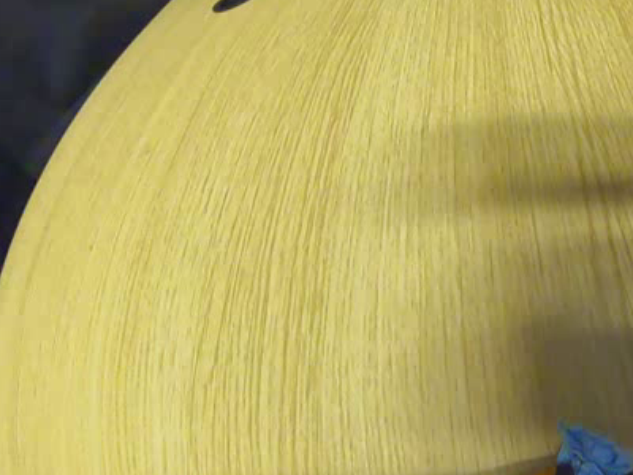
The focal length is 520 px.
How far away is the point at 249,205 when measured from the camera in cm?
23.6

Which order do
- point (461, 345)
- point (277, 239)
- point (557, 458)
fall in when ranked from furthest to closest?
1. point (277, 239)
2. point (461, 345)
3. point (557, 458)

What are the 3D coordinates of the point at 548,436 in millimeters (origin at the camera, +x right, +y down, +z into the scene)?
(63, 67, 127)

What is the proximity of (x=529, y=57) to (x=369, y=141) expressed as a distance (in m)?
0.089

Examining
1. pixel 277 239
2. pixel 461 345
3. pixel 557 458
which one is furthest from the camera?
pixel 277 239

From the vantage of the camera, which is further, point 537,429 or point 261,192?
point 261,192

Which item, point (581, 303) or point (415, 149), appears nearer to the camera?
point (581, 303)

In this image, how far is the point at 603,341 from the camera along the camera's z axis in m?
0.134

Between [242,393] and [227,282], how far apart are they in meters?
0.054

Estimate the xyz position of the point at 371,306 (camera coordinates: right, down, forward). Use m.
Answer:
(0.019, 0.027, 0.179)

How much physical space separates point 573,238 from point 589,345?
1.76 inches

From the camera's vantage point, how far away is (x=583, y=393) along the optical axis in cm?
12.9

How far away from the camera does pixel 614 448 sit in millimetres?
108

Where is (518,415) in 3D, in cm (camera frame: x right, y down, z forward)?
(5.7, 6.2, 13.5)

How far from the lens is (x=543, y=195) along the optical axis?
0.171 m

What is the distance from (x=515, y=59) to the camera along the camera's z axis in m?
0.219

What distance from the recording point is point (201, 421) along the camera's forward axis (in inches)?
7.49

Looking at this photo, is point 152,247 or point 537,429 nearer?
point 537,429

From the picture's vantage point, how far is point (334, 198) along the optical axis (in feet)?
0.703

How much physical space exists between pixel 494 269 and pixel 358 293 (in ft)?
0.166

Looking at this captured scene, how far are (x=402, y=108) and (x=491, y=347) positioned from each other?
13.3cm

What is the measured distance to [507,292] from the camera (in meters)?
0.158

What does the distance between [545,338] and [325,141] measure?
14.4cm
